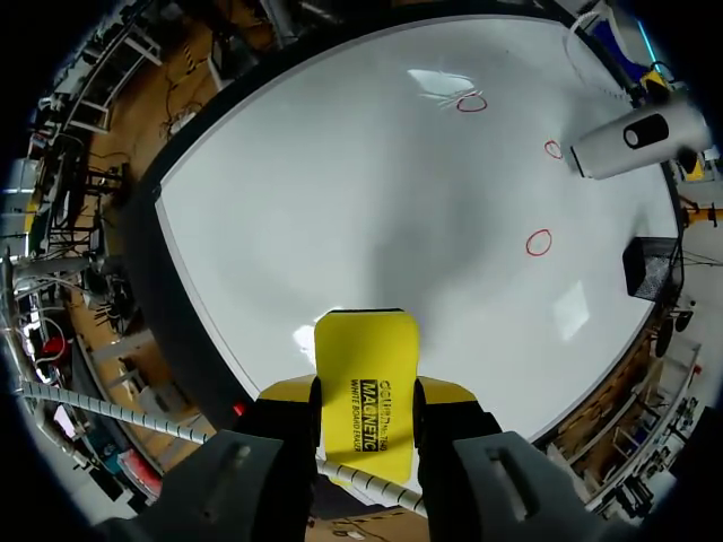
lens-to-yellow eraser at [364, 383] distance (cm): 9.5
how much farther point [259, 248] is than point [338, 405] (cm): 12.1
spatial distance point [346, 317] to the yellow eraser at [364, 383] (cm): 3.0
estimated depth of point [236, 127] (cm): 20.3
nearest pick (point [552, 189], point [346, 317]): point [346, 317]
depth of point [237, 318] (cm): 22.3
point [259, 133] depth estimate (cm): 20.3
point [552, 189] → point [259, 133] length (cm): 32.4
